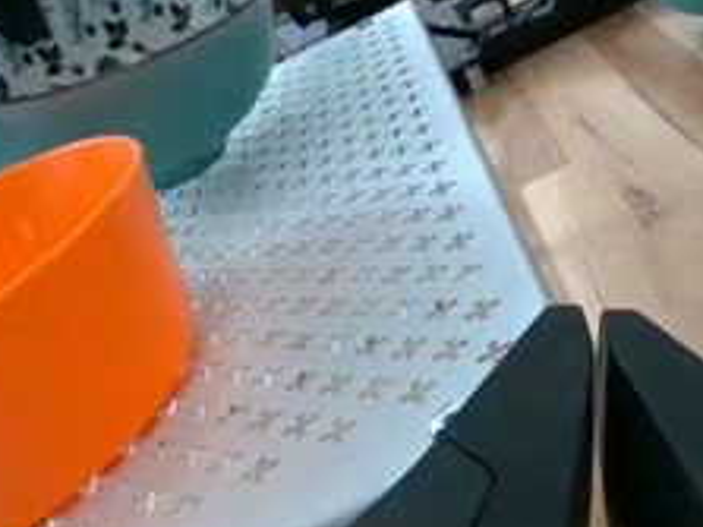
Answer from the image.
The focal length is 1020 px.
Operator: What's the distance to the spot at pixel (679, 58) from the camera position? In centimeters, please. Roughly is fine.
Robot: approx. 60 cm
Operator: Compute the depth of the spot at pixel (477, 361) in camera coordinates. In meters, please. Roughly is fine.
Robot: approx. 0.19 m
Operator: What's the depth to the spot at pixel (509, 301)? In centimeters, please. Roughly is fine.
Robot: approx. 20 cm
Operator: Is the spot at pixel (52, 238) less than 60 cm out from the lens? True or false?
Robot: true
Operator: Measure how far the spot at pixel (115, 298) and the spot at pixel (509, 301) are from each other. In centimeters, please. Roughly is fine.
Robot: approx. 8 cm
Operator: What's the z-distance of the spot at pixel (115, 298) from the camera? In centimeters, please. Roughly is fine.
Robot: approx. 22 cm
